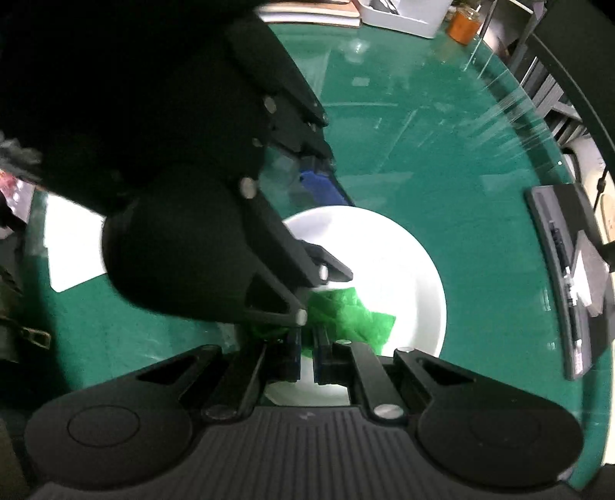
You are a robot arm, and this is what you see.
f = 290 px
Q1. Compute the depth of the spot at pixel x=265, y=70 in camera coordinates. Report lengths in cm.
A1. About 9.5 cm.

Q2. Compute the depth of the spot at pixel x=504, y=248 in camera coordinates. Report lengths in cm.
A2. About 22.2 cm.

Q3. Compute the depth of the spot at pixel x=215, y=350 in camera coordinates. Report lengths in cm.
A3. About 8.3 cm.

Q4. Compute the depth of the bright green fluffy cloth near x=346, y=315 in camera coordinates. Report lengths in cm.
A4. About 15.9 cm.

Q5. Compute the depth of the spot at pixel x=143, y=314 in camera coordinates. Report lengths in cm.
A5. About 17.1 cm.

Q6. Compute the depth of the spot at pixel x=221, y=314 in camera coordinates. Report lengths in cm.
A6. About 8.1 cm.

